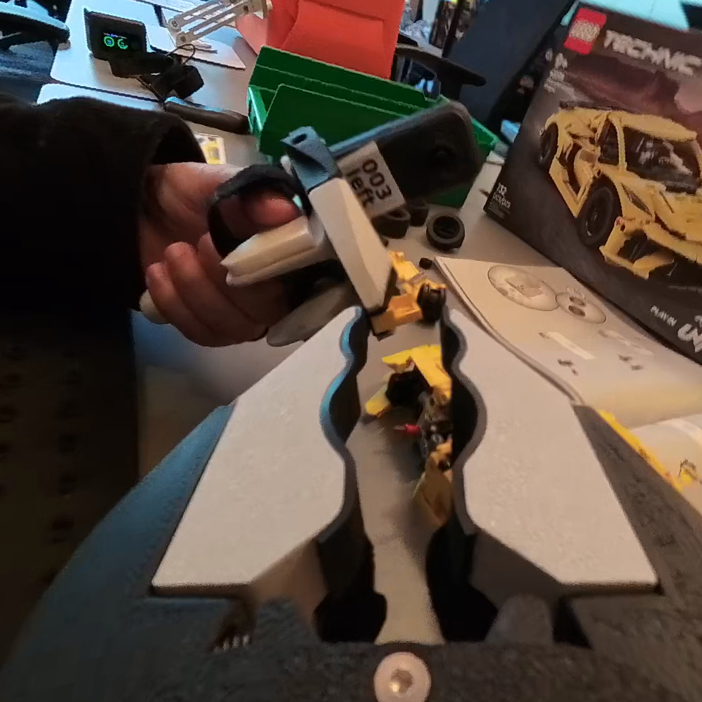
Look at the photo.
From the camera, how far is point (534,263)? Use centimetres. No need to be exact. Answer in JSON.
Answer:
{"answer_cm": 56}
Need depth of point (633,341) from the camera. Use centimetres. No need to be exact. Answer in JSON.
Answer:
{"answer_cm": 44}
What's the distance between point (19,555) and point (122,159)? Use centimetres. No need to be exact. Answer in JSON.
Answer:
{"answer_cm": 18}
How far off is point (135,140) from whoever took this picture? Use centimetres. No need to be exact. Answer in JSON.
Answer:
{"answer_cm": 25}
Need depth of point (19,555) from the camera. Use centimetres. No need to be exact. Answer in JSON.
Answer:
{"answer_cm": 18}
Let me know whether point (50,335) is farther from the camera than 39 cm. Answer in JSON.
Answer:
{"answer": false}
